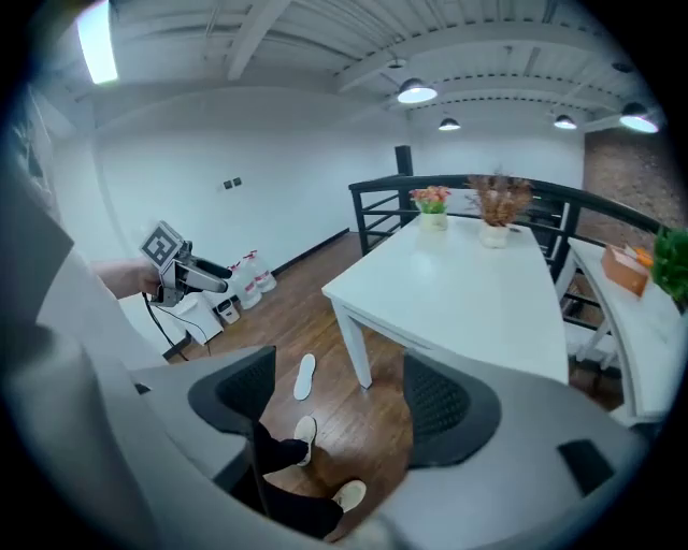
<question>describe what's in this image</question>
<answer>A fisheye view of a white-walled room with a brown wood floor, a white table holding two potted plants by a black railing, a person's feet below, and a hand with a marker-tagged gripper at the left.</answer>
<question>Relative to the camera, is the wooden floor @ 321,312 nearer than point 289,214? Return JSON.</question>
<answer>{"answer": true}</answer>
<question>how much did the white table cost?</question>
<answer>Can't tell the table's price from a photo.</answer>
